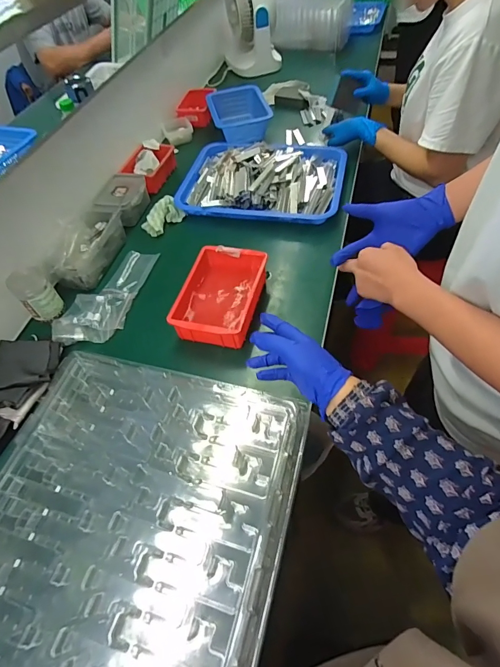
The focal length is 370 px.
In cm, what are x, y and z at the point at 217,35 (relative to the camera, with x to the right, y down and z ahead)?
(-12.0, -110.6, 138.6)

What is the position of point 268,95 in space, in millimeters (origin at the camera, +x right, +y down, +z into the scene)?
(60, -761, 1192)

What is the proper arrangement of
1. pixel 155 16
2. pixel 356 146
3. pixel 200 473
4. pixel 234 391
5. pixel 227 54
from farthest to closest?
1. pixel 227 54
2. pixel 155 16
3. pixel 356 146
4. pixel 234 391
5. pixel 200 473

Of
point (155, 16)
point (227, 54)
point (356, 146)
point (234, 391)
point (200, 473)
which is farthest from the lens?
point (227, 54)

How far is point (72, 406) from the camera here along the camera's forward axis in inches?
22.94

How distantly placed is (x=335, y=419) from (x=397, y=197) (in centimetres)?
88.8

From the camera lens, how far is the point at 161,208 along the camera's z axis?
0.88 m

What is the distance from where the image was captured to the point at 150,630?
1.324 feet

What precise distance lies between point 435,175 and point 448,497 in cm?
74.2

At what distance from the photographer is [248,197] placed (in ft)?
2.81

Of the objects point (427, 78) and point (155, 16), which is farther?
point (155, 16)

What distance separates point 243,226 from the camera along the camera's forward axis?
0.89 m

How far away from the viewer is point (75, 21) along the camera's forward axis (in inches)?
66.17

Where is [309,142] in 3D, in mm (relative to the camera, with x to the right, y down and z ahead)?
(166, -534, 1041)

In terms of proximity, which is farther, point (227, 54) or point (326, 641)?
point (227, 54)

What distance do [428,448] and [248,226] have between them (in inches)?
26.32

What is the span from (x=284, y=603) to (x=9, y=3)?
144.8 centimetres

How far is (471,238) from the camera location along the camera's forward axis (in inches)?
17.22

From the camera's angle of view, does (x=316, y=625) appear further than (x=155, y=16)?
No

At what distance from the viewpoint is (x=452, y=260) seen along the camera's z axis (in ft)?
1.62

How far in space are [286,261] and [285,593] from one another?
1002mm

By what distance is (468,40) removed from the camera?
2.172 ft

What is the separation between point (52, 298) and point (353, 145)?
84.6 cm
